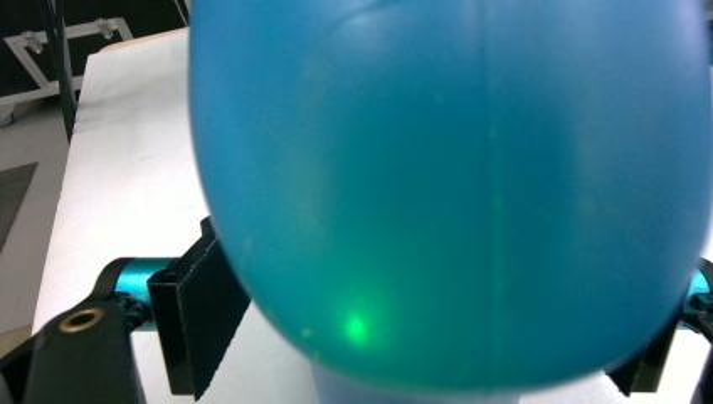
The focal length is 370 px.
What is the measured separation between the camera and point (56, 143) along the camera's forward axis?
1365mm

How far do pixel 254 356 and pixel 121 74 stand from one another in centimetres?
39.1

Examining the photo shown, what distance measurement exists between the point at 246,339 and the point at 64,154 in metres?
1.53

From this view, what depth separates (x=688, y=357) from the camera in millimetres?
161

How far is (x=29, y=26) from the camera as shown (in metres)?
1.22

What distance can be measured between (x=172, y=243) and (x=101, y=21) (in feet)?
3.12

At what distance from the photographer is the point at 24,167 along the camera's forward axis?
1.27 m

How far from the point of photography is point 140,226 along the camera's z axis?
24.2 cm

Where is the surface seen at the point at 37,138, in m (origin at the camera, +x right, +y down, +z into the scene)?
(-1.228, -0.241, 1.400)

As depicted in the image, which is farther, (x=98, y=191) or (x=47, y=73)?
(x=47, y=73)

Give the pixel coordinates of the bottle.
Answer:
[446, 187]

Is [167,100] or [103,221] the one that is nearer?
[103,221]

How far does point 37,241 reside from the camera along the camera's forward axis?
103.0 cm

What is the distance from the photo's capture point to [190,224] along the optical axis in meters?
0.24

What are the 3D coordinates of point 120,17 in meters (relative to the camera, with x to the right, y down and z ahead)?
(-0.581, -0.453, 0.893)

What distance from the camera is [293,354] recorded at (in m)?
0.17

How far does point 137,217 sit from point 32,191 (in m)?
1.30

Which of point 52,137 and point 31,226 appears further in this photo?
point 52,137
